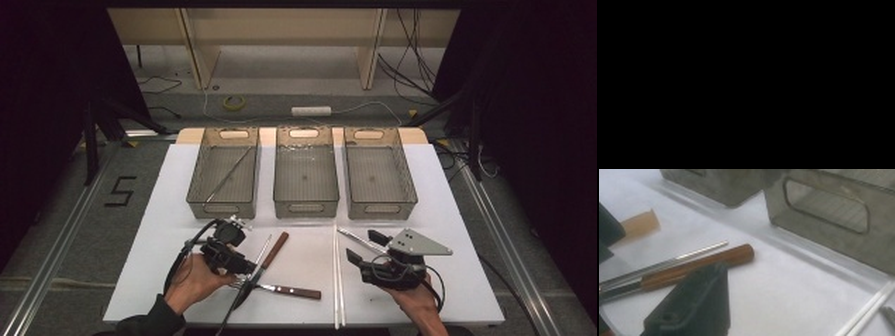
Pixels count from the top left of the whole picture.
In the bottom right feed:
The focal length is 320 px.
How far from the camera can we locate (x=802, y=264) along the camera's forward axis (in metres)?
0.28

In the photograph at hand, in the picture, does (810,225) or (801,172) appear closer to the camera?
(801,172)

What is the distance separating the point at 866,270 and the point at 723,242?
0.14 m

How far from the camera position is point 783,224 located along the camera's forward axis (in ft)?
1.03

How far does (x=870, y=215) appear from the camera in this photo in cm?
22.3

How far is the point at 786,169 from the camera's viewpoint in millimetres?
266

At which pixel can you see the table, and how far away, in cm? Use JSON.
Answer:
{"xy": [795, 298], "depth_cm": 24.8}

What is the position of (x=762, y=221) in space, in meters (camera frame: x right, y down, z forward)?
(0.017, -0.032, 0.339)

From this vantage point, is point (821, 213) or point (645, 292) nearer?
point (645, 292)

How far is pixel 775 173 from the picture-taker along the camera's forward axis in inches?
10.96

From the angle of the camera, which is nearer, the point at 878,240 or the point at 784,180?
the point at 878,240

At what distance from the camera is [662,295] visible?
0.28 meters

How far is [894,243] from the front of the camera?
0.733 ft

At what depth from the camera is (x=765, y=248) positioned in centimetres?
30.5

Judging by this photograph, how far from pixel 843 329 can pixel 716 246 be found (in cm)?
15.2

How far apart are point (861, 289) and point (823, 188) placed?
8.4 centimetres

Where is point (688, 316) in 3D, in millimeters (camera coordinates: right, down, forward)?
(-12, 14, 71)

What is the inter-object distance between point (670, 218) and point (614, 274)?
9.2cm
